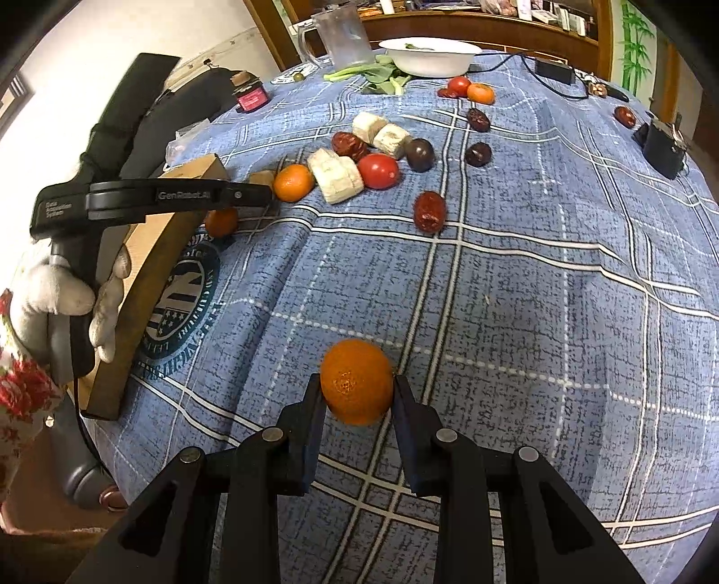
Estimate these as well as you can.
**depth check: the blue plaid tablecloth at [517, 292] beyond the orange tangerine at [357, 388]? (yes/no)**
yes

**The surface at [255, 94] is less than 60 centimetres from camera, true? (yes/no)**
yes

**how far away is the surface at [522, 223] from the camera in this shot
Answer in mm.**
153 millimetres

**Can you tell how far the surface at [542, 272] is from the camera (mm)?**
135 millimetres

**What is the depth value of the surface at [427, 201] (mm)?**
159 millimetres

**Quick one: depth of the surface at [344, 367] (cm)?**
10.1 centimetres

